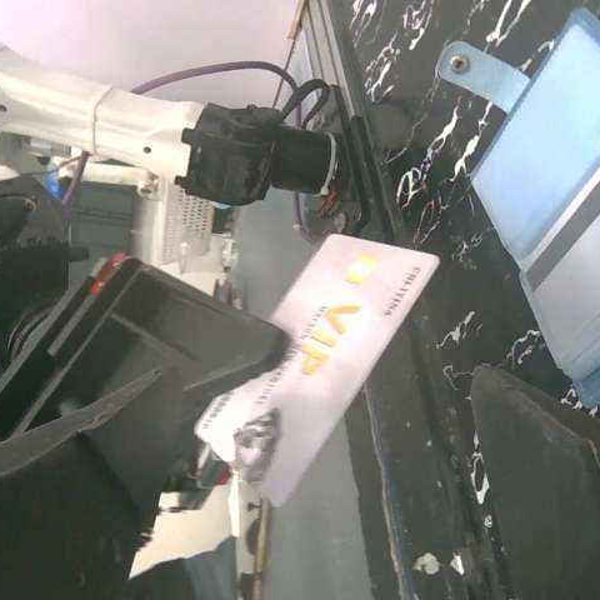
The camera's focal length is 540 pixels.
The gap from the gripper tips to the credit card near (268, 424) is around 0.029m.
